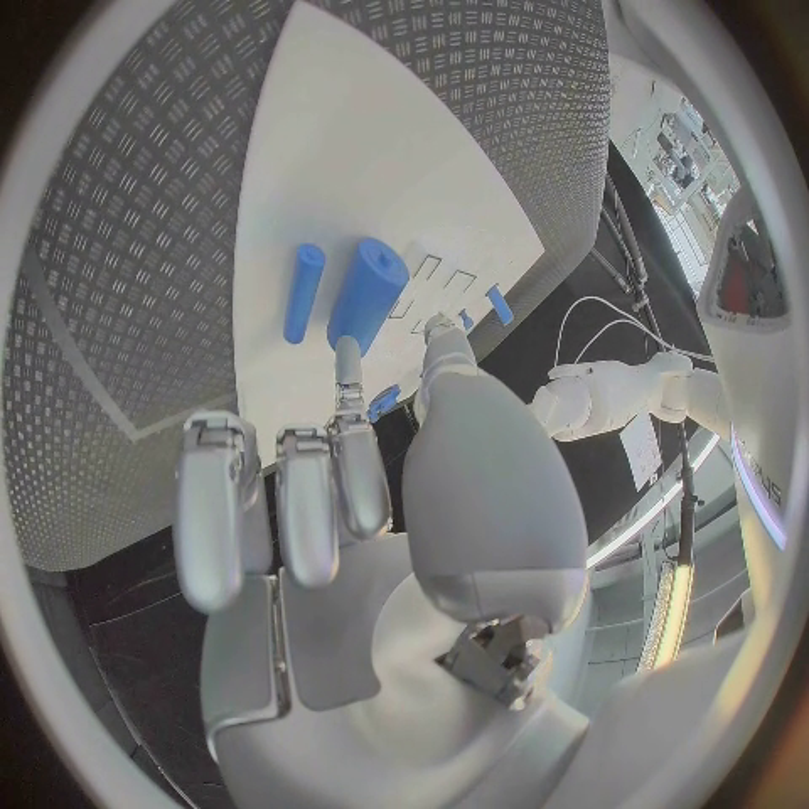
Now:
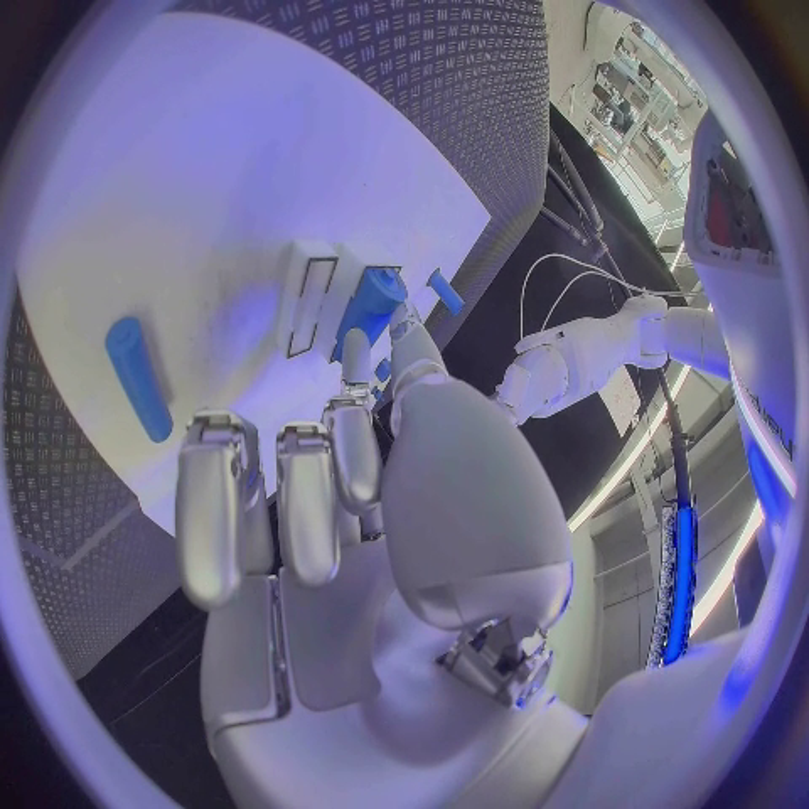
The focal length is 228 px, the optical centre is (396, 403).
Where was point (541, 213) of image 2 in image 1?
[591, 253]
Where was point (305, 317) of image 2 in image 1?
[409, 291]
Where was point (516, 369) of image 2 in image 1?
[546, 392]
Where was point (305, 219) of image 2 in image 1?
[427, 225]
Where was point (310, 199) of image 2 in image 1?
[434, 213]
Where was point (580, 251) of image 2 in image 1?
[622, 298]
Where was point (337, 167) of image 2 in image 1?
[454, 197]
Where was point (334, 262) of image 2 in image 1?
[438, 259]
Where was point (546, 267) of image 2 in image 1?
[587, 307]
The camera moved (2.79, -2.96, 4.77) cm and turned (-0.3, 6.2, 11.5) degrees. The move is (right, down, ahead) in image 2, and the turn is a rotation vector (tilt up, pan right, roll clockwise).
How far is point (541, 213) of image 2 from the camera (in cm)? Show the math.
Same point in image 1: (591, 253)
Lens distortion: too large to triangulate
Estimated depth ≈ 50.6 cm
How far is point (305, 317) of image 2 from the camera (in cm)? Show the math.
Same point in image 1: (409, 291)
Lens distortion: too large to triangulate
Estimated depth ≈ 11.6 cm
